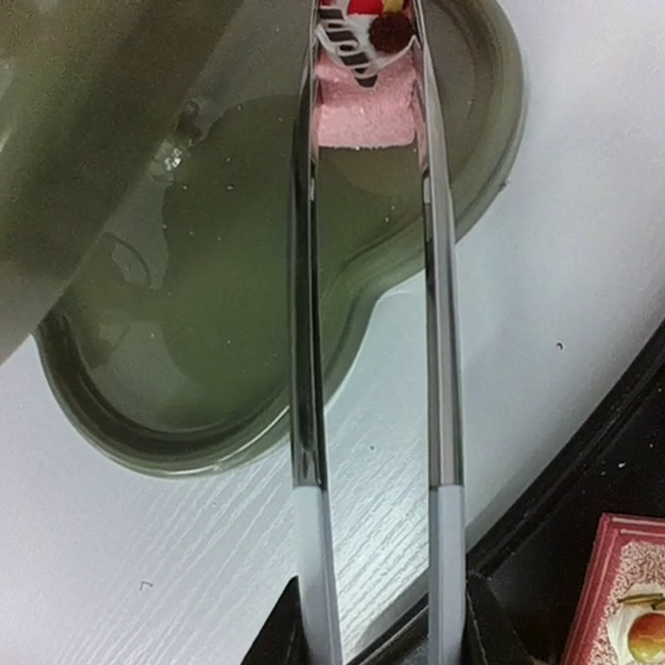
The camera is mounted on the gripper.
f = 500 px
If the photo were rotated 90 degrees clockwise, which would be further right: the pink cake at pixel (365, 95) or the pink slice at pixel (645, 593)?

The pink cake

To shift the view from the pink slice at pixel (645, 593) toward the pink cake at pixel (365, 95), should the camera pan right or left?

Left

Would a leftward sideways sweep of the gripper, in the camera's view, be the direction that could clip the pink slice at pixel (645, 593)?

No

